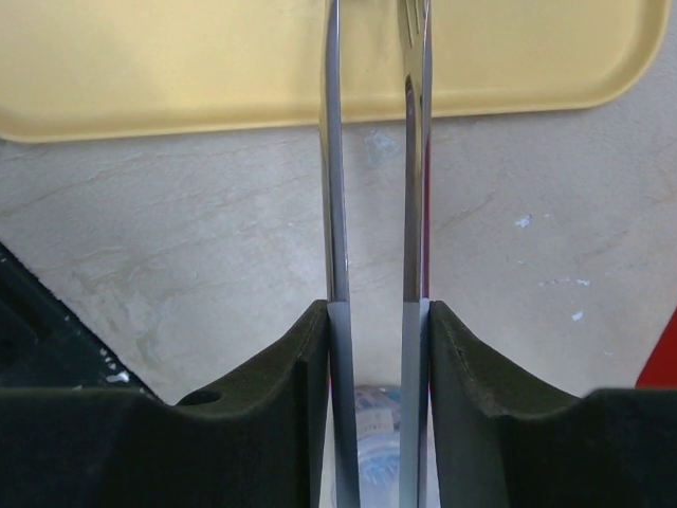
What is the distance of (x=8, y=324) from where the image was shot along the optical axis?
243 mm

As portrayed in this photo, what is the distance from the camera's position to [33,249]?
23.8 centimetres

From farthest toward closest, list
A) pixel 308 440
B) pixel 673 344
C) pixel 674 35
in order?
1. pixel 673 344
2. pixel 674 35
3. pixel 308 440

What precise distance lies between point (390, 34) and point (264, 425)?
183 millimetres

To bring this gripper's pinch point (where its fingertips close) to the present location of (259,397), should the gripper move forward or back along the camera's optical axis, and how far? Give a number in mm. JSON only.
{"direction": "back", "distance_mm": 75}

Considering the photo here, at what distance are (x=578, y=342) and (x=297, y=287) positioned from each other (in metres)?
0.169

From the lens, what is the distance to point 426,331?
134mm

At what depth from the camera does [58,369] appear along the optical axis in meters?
0.258

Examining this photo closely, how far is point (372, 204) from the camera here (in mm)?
230

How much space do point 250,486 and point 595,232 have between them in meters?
0.234

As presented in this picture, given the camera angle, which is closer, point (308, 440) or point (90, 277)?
point (308, 440)

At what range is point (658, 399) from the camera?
32 millimetres

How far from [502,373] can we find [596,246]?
0.631 feet

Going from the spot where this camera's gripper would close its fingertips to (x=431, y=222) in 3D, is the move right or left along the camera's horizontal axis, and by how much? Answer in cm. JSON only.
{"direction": "right", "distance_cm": 3.4}

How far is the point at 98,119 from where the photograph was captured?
0.694 ft

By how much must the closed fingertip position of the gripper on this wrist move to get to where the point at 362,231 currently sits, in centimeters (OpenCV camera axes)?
(-0.1, -2.9, 8.7)

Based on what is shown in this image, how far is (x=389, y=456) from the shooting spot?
22.7 cm

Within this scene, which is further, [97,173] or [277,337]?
[277,337]

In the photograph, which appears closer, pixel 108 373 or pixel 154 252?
pixel 154 252

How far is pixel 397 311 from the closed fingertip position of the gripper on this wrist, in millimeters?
107

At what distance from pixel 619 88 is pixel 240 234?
0.191 meters

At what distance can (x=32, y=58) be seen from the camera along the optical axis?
20.4cm

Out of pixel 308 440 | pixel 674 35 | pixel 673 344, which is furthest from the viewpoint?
pixel 673 344

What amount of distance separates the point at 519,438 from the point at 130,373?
260 millimetres

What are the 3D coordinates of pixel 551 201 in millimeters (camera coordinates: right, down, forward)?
(111, -27, 230)

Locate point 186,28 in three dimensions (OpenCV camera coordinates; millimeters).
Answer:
(-63, -94, 199)

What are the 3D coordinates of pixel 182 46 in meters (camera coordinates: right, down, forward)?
(-0.065, -0.088, 0.202)
